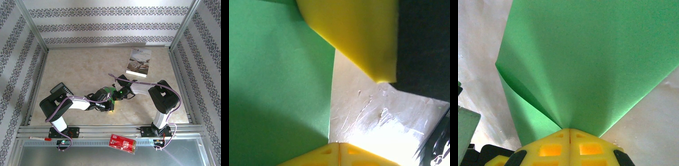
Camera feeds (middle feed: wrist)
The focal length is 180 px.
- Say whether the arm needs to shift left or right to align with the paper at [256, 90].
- Should be left.
